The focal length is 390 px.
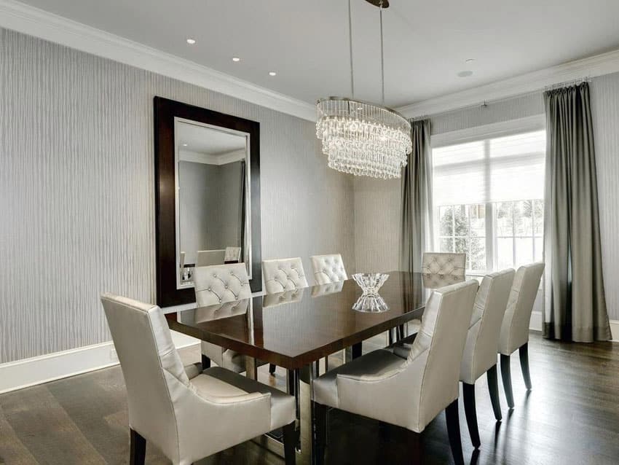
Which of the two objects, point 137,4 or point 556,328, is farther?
point 556,328

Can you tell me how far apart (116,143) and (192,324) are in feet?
7.54

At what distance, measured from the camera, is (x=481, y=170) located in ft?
15.9

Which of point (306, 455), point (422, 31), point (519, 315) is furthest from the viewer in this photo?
point (422, 31)

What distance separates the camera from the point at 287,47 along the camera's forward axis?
362 centimetres

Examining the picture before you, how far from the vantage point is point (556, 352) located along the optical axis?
3.64m

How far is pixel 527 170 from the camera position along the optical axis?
4.51 m

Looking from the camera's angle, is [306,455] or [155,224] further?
[155,224]

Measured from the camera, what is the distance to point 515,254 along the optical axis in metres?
4.65

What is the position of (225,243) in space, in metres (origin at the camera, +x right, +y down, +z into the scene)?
(-0.93, 0.13, 4.29)

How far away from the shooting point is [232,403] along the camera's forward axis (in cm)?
145

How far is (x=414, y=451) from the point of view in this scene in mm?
1574

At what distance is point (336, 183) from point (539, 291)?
3001mm

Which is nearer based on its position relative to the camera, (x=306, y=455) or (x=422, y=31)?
(x=306, y=455)

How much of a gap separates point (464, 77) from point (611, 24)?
138 centimetres

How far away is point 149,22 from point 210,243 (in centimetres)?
208

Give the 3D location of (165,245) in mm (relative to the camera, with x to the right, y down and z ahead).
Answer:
(-1389, 123, 3734)

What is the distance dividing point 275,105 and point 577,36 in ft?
10.5

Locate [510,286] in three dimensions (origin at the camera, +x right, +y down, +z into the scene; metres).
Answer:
(1.19, 0.32, 2.28)

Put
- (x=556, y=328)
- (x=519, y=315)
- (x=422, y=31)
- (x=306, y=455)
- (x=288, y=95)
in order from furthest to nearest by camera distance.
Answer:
(x=288, y=95) > (x=556, y=328) > (x=422, y=31) > (x=519, y=315) > (x=306, y=455)

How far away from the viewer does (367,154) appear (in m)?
3.16

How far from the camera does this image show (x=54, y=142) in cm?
312

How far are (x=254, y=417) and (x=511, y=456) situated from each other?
138 cm
